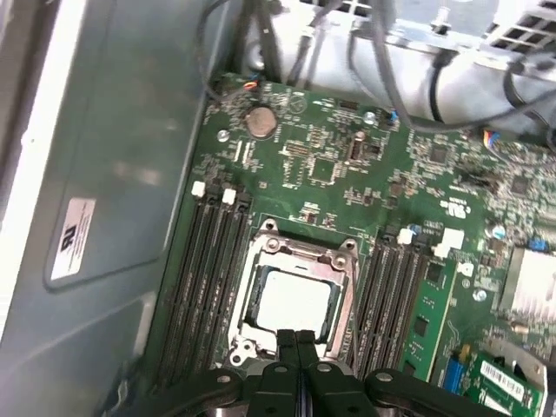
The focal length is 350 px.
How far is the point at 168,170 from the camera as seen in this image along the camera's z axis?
208 mm

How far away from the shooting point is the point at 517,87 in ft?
0.81

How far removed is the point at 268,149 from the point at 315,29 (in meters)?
0.10

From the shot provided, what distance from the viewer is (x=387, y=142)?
235 millimetres

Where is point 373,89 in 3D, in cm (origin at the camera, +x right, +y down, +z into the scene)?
(7.0, -8.9, 24.8)

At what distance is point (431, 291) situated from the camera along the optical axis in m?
0.21

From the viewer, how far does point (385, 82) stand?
0.621ft

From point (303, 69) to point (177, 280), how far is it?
6.87 inches

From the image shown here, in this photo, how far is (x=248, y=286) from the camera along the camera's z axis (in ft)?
0.77

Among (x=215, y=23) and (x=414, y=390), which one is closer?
(x=414, y=390)

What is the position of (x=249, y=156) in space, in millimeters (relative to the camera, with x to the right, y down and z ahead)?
(-18, -38, 237)

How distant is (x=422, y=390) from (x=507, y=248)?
6.94 inches

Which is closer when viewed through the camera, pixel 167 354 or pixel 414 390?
pixel 414 390

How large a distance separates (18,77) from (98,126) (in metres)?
0.04

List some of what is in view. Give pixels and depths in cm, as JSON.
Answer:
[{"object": "case wall", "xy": [105, 173], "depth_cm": 14.0}, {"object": "cpu cover", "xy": [260, 261], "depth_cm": 22.9}]

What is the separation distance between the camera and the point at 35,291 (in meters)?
0.12

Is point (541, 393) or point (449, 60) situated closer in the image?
point (541, 393)

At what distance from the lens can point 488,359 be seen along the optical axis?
0.20m
